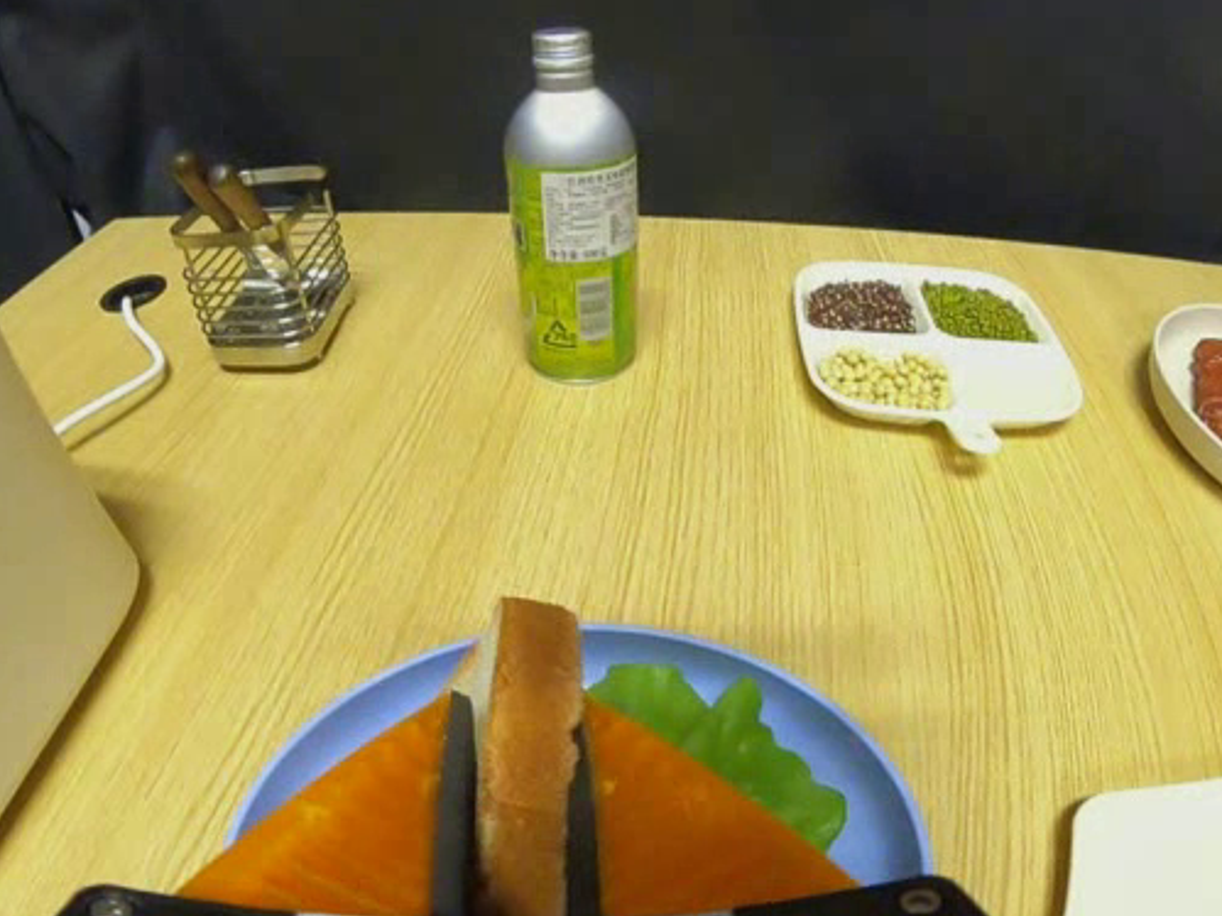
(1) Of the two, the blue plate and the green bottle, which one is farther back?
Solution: The green bottle
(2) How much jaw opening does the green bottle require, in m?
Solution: 0.060 m
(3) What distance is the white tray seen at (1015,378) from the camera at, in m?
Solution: 0.378 m
